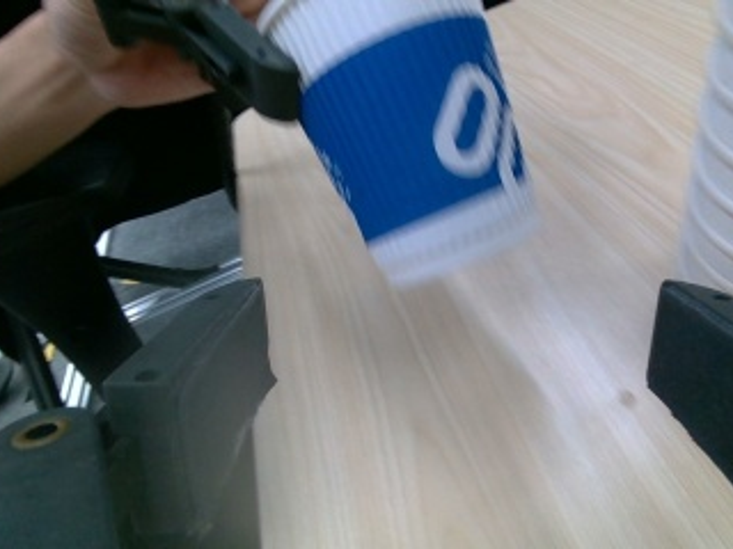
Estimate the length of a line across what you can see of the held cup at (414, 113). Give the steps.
Real span ≈ 6.1 cm
Opposite edges: (319, 155), (500, 77)
Span in pixels = √((500 − 319)² + (155 − 77)²) = 197 px
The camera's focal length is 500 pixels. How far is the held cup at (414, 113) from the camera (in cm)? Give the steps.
Depth = focal length × real span ÷ span in pixels = 500 × 6.1 ÷ 197 = 15.5 cm
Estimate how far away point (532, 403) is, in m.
0.199
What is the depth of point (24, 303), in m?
0.395
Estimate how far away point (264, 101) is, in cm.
15.1
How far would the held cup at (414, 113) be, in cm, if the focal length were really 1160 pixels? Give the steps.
Depth = focal length × real span ÷ span in pixels = 1160 × 6.1 ÷ 197 = 35.9 cm
